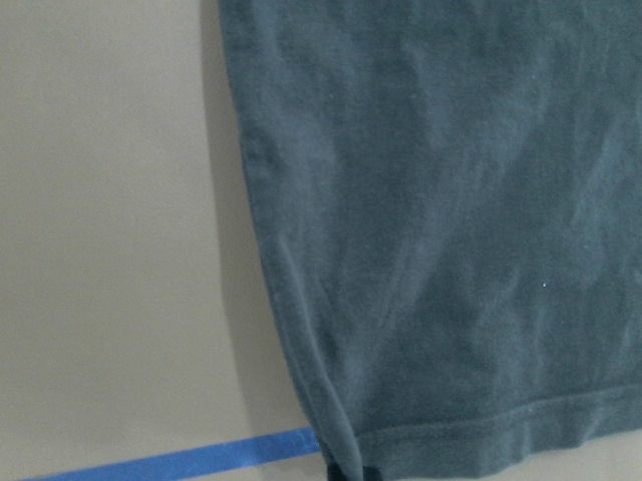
* **pixel <499, 167> distance from lens:** 176 mm
* **pixel <238, 409> to pixel <312, 76> straight line:** 115 mm
* **measured depth of pixel <335, 279>:** 162 mm
* **pixel <299, 362> z distance from camera:** 153 mm
